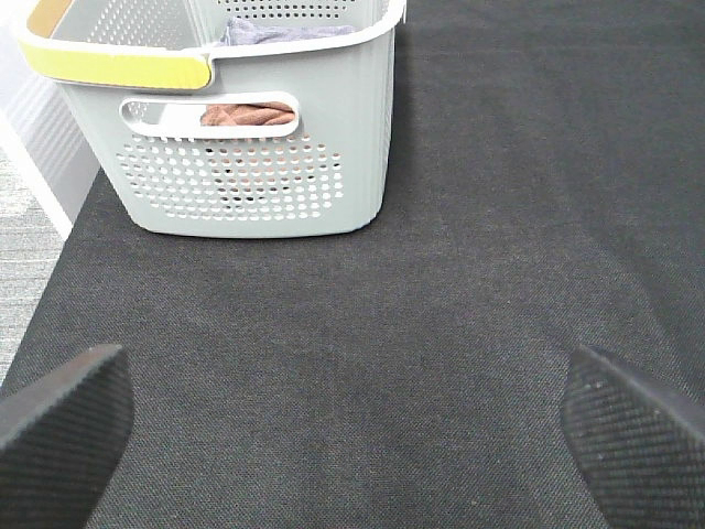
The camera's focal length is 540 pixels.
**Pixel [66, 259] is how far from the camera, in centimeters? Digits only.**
47.1

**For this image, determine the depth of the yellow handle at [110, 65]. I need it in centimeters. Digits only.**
32.7

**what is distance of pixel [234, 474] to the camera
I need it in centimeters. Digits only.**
34.3

